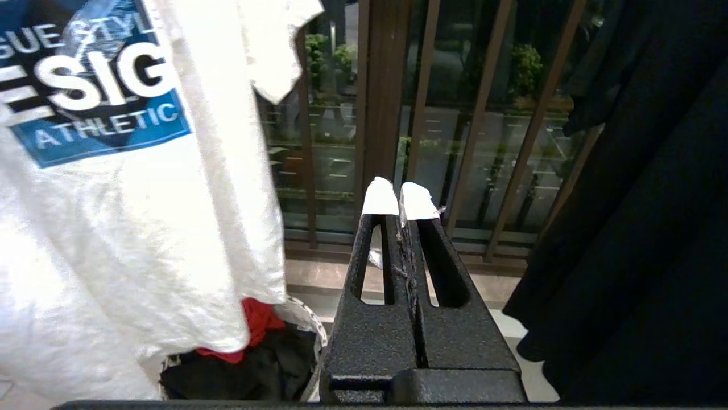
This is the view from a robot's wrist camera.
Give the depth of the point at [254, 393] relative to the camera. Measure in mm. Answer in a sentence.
Its depth is about 752 millimetres.
